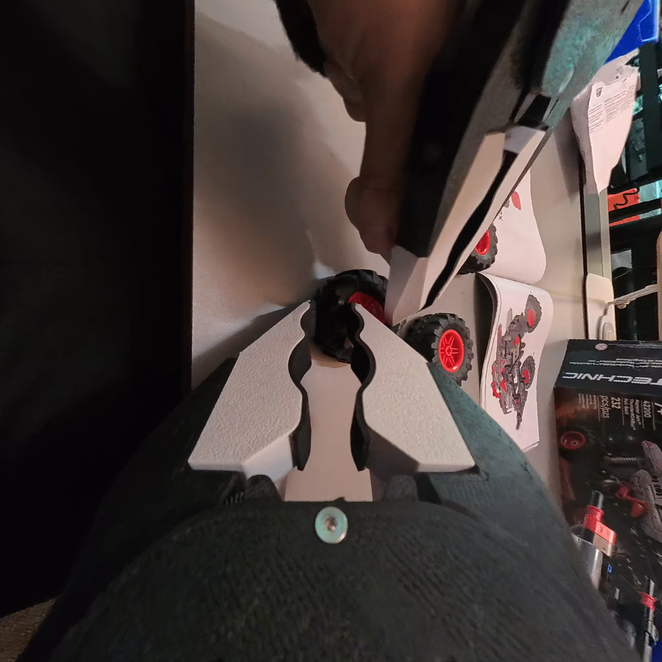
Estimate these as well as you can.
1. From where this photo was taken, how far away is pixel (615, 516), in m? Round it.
0.32
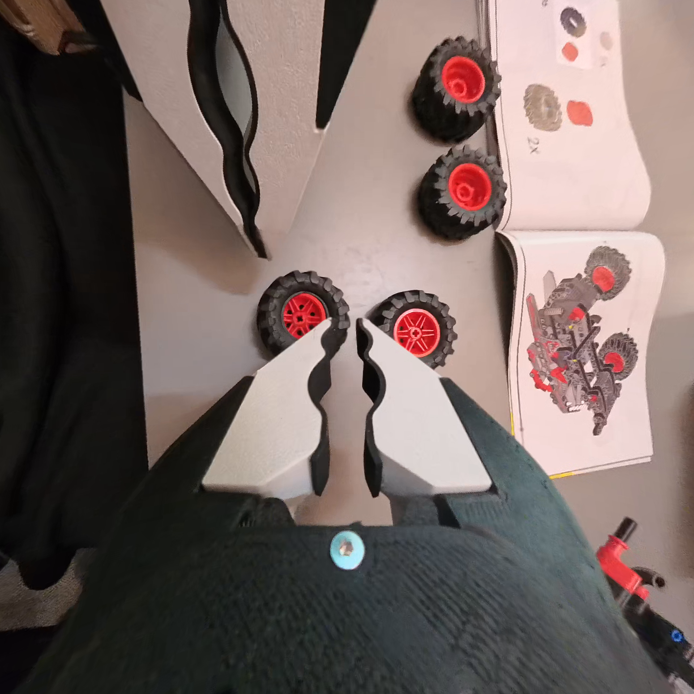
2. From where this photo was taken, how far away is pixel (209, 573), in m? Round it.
0.05
